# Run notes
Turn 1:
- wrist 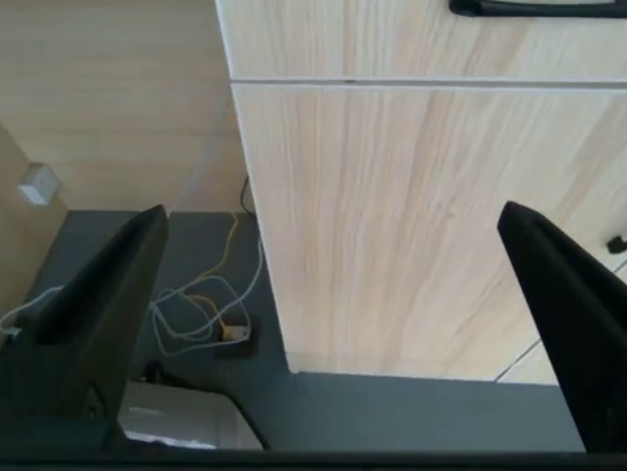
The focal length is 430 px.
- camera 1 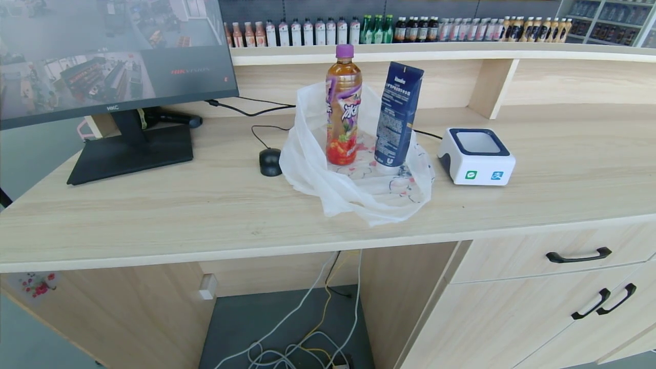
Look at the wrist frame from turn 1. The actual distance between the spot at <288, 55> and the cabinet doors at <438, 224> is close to 12.5 inches.
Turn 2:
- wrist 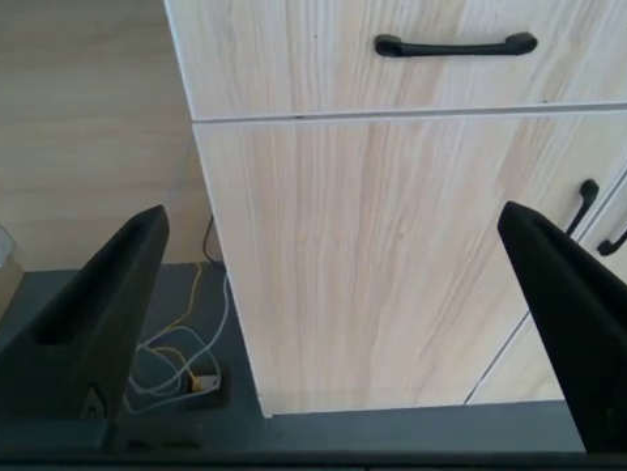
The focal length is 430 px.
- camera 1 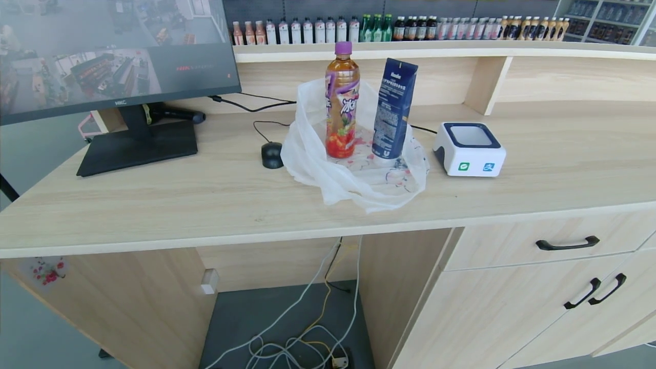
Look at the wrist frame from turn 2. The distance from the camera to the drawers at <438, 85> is 15.6 inches.
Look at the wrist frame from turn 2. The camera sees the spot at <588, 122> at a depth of 18.1 inches.
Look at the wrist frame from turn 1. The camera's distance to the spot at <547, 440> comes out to 38.4 inches.
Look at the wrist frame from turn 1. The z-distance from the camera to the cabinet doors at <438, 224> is 22.2 inches.
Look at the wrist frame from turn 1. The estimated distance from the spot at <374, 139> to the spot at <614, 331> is 14.2 inches.
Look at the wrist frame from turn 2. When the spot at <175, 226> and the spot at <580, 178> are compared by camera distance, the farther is the spot at <175, 226>.
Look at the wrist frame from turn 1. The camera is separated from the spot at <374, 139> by 16.6 inches.
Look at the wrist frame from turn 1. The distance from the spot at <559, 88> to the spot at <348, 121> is 7.2 inches.
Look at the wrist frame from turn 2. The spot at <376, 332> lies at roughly 32.5 inches from the camera.
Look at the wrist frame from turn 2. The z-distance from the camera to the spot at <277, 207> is 20.2 inches.
